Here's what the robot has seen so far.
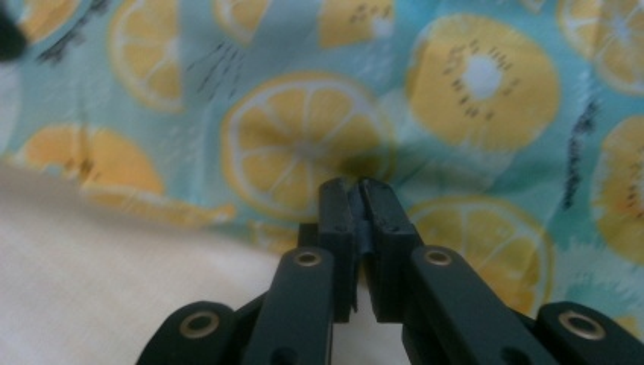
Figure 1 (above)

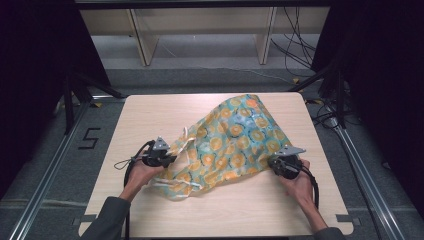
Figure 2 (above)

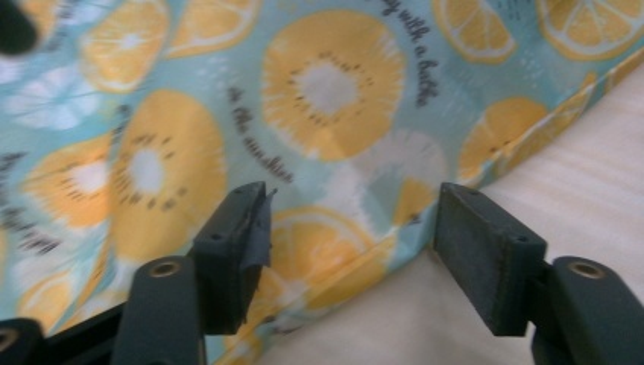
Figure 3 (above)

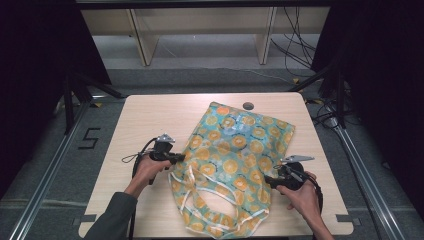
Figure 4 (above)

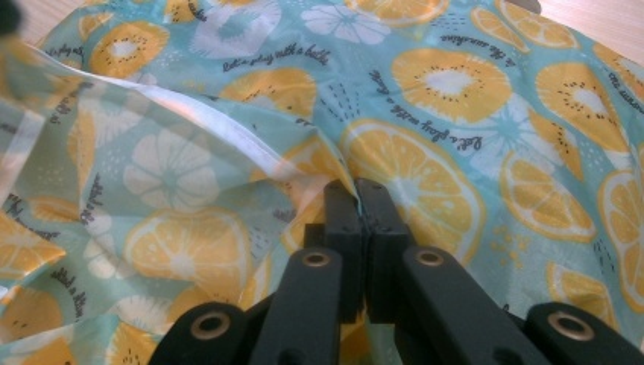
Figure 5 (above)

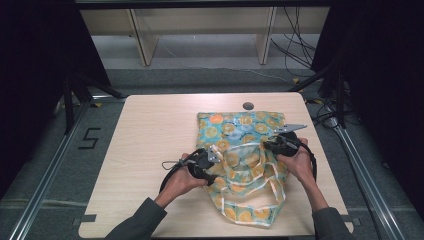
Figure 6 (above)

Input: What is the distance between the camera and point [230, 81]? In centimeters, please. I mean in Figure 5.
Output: 15.4 cm.
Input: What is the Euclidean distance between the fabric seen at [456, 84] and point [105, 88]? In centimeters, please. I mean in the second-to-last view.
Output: 15.7 cm.
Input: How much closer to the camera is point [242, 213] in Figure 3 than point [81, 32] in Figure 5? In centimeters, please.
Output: 10.9 cm.
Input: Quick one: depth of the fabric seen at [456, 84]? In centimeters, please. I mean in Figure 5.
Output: 13.2 cm.
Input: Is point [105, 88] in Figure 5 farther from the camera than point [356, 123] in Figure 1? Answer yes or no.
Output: Yes.
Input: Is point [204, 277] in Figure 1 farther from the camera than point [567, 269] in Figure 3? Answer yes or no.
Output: Yes.
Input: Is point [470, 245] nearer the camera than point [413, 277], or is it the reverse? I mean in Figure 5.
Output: Point [413, 277].
